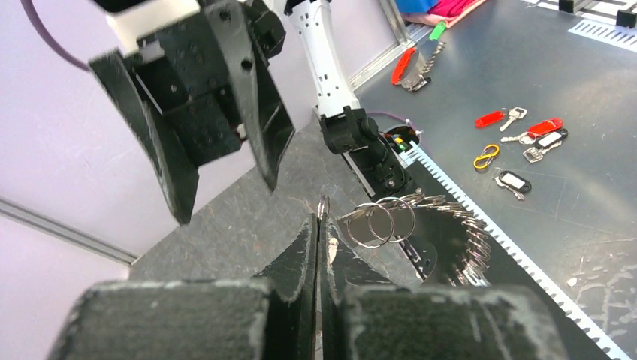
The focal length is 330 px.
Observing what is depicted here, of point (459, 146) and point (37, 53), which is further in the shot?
point (37, 53)

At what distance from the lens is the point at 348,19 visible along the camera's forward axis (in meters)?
0.78

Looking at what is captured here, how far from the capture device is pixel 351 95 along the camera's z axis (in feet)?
1.81

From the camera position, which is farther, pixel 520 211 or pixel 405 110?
pixel 405 110

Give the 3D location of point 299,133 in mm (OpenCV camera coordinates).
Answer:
(-65, -126, 866)

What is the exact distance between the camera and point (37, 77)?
65.5cm

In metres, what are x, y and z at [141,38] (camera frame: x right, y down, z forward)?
(-0.125, -0.098, 0.220)

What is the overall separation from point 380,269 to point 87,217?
814 mm

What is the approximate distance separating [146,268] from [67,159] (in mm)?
345

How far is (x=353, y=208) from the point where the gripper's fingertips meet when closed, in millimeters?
478

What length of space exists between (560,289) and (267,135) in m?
0.40

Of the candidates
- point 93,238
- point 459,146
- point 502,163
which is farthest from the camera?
point 93,238

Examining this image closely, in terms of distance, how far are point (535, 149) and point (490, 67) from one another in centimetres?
22.8

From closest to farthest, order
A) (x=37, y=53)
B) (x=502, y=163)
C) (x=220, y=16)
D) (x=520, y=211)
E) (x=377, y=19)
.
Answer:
(x=220, y=16), (x=520, y=211), (x=502, y=163), (x=37, y=53), (x=377, y=19)

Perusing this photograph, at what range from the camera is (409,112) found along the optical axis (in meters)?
0.69

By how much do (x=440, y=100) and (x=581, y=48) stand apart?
0.24 meters

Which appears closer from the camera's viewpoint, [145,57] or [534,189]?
[145,57]

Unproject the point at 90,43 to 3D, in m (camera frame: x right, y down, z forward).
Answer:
(-0.470, -0.277, 0.648)

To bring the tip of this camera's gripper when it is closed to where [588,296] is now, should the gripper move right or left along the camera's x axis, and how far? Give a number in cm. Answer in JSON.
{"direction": "right", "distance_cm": 30.4}

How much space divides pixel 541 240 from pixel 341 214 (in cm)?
32.9

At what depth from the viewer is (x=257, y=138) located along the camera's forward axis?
7.73 inches

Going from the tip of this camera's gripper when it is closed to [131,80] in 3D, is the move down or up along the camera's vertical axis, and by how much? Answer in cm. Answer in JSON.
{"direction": "up", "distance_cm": 8.4}

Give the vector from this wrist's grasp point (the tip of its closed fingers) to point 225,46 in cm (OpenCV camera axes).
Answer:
(-6.1, -10.5, 5.8)

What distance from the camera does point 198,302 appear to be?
32 millimetres

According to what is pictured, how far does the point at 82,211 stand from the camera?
33.83 inches

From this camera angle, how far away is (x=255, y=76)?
20.8cm

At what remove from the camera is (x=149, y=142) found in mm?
206
